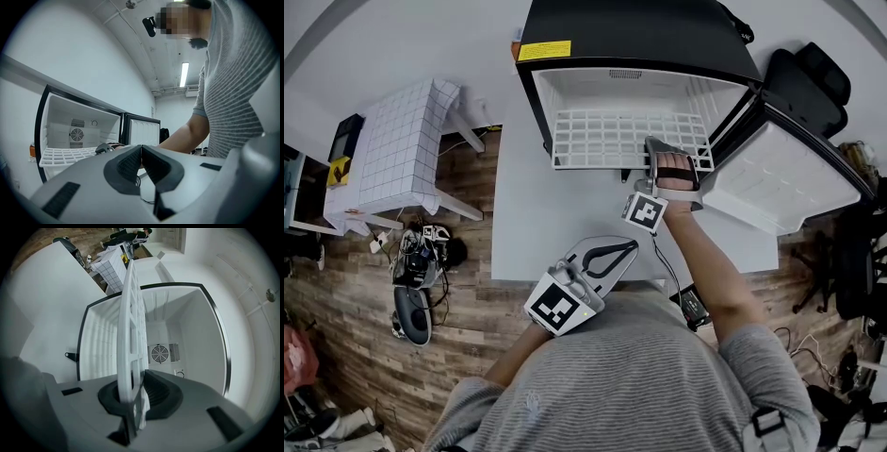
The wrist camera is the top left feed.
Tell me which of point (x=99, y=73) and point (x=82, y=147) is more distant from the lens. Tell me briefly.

Looks like point (x=99, y=73).

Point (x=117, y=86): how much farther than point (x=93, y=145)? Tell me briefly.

756 millimetres farther.

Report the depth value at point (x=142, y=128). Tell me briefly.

The camera is 493 millimetres from point (x=142, y=128).

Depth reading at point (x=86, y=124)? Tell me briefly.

Around 387 millimetres.

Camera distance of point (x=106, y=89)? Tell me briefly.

933 millimetres, roughly.

